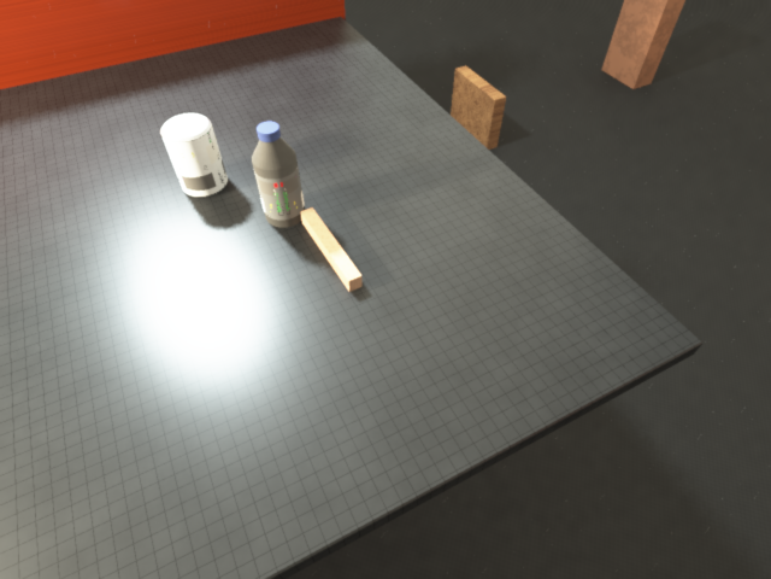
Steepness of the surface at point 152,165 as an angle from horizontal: 0 degrees
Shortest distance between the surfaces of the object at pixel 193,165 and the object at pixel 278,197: 9 cm
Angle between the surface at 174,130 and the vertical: 89 degrees
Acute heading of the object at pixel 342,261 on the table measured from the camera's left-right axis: 60 degrees
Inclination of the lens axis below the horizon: 50 degrees
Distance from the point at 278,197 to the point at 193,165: 16 cm
